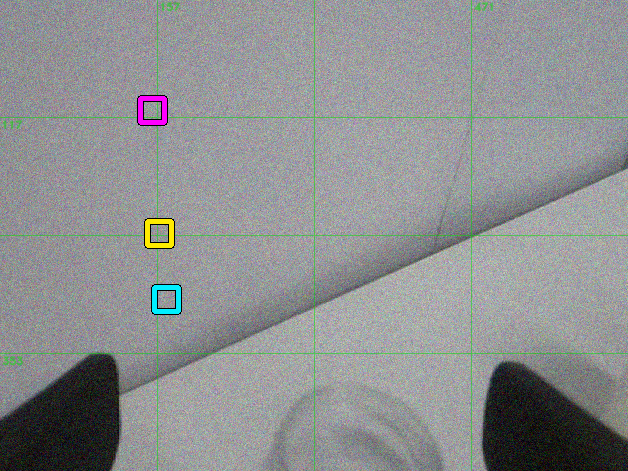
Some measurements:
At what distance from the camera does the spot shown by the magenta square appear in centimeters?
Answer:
25.8 cm.
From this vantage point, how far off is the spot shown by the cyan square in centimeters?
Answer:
32.8 cm.
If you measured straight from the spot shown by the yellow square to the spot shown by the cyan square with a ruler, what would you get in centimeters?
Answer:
4.7 cm.
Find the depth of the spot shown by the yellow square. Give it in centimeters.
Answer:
29.9 cm.
